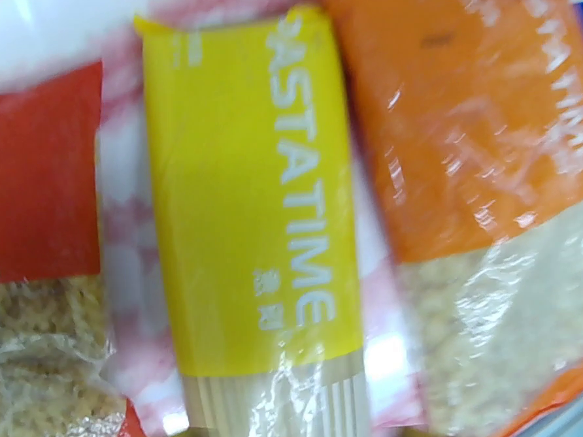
Must the orange bag at (476, 93) travel right to line up horizontally with the gripper, which stays where it is? -> No.
The yellow spaghetti pack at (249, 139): which way does the orange bag at (476, 93) have to move to get there, right or left? -> Left.
